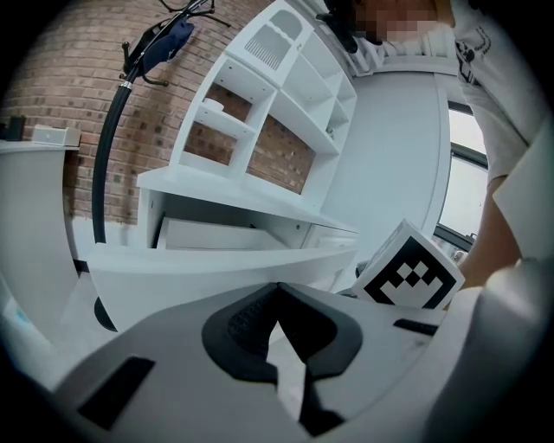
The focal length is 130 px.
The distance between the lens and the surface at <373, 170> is 1025mm.
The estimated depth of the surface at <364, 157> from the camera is 1084mm.
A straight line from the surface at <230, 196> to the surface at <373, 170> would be 1352mm long.
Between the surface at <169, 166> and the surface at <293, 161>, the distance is 959mm.
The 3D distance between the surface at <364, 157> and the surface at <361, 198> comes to 431mm.
